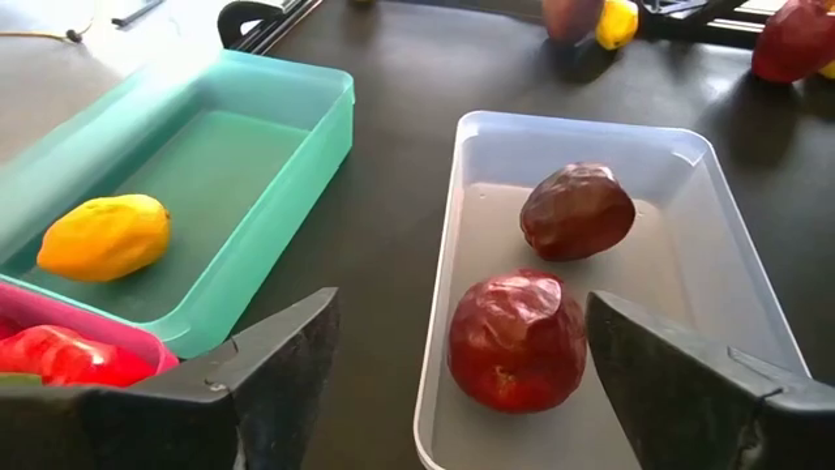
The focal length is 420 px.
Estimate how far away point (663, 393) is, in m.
0.08
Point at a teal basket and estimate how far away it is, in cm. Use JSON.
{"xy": [218, 132], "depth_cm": 40.3}
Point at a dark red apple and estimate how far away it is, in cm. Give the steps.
Position in the image: (517, 328)
Endpoints: (517, 270), (517, 413)
Apparent size = 413 − 270 = 143 px
Physical size ≈ 7.0 cm
Depth = focal length × physical size ÷ apparent size = 420 × 7.0 ÷ 143 = 20.6 cm
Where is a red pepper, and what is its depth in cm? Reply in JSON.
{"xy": [47, 351], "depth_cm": 19.4}
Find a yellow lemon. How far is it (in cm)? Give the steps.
Position in the image: (106, 240)
Endpoints: (103, 197), (103, 281)
Apparent size = 281 − 197 = 84 px
Physical size ≈ 5.6 cm
Depth = focal length × physical size ÷ apparent size = 420 × 5.6 ÷ 84 = 28.0 cm
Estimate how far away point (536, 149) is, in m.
0.33
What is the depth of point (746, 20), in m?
0.52
